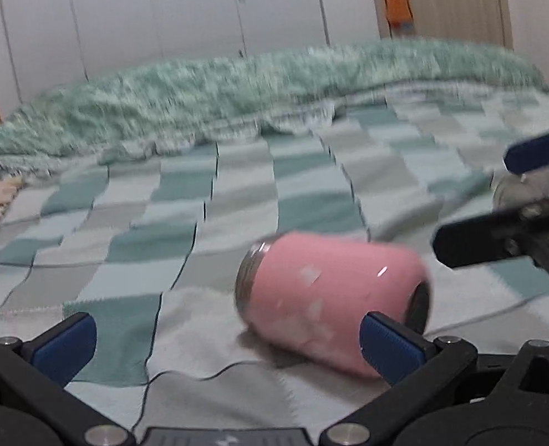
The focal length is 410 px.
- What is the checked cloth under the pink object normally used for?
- It is normally used to cover a surface such as a bed.
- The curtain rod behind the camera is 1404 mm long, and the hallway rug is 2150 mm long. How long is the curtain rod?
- 1404 mm
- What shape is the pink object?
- Roughly a cylinder
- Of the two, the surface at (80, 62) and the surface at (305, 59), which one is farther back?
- The surface at (80, 62).
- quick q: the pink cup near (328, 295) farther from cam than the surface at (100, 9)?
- Nope.
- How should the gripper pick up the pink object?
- Close the fingers gently around its sides and lift slowly, because it could roll.
